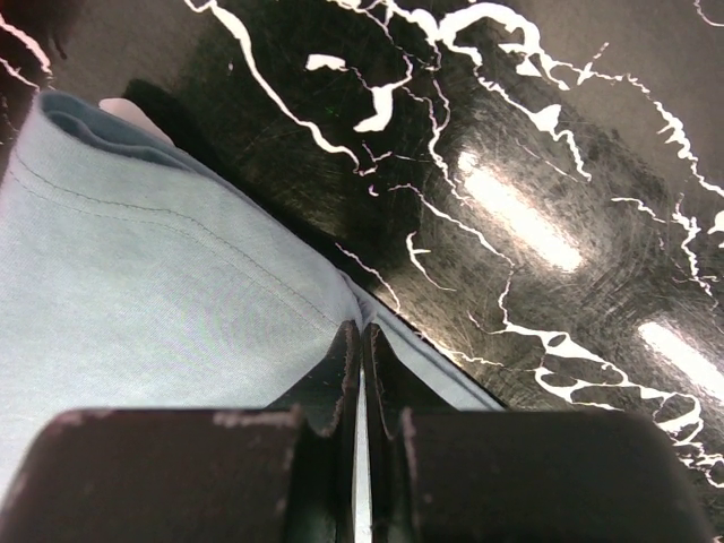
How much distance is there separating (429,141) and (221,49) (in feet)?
0.22

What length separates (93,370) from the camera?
0.592 feet

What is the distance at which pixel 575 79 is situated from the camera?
12.6 centimetres

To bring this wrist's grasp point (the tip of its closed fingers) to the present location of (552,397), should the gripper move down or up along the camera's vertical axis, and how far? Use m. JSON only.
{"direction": "down", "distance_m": 0.030}

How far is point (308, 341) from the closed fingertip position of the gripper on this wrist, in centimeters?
2.6

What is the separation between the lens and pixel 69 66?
13.4 cm

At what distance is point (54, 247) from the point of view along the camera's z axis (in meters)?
0.15

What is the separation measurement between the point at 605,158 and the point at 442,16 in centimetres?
6.5

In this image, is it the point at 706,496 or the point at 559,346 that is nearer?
the point at 559,346

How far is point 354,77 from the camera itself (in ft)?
0.43

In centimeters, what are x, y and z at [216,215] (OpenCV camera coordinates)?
(-4.8, -1.9, 14.1)

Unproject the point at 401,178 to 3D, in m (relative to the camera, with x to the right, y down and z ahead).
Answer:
(0.011, -0.032, 0.143)

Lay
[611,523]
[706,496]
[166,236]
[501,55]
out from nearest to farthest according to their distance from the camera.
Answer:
1. [611,523]
2. [501,55]
3. [166,236]
4. [706,496]

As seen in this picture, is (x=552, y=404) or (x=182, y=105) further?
(x=552, y=404)

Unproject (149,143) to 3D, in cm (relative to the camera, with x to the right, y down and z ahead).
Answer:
(-6.4, -4.0, 13.1)

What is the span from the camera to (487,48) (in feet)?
0.41

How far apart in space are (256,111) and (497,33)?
74 millimetres

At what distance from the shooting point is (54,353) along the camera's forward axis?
0.17 m

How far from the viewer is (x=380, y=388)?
0.09m

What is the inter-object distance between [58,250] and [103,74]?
60 millimetres

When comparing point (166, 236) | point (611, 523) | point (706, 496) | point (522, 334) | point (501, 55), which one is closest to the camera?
point (611, 523)

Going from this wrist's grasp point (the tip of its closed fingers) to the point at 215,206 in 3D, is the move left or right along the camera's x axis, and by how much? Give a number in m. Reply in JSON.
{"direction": "left", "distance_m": 0.046}

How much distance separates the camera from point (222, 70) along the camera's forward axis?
0.13 meters

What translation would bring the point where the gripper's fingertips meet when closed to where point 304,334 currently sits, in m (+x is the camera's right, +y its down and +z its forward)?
(-0.021, 0.002, 0.015)

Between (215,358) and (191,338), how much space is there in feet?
0.04

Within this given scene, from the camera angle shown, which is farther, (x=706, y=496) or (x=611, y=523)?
(x=706, y=496)

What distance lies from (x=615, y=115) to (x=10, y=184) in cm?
18.4
